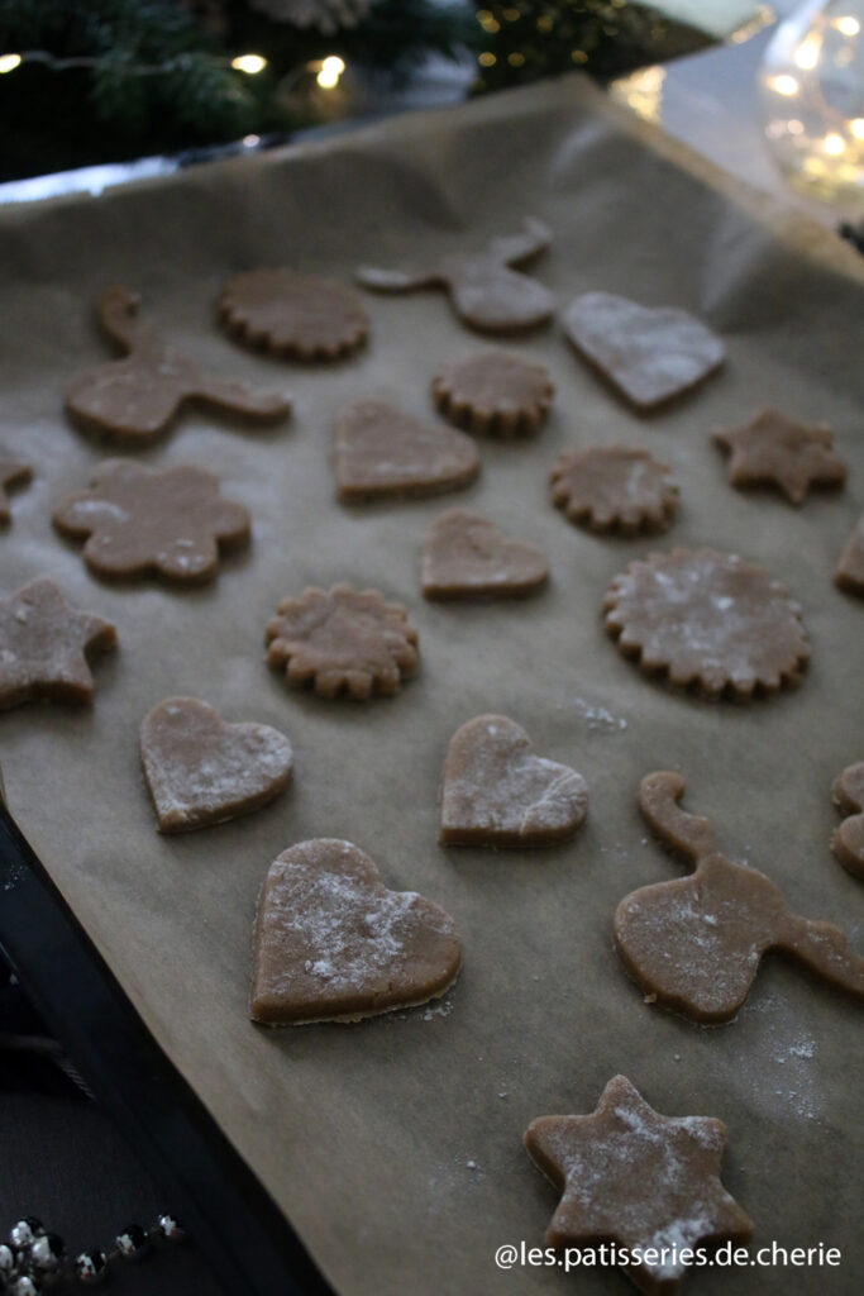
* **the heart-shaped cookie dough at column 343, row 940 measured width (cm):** 5.0
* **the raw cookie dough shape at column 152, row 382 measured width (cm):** 6.4
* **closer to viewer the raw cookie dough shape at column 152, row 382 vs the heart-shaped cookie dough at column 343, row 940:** heart-shaped cookie dough
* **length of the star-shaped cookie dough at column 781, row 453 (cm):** 4.3
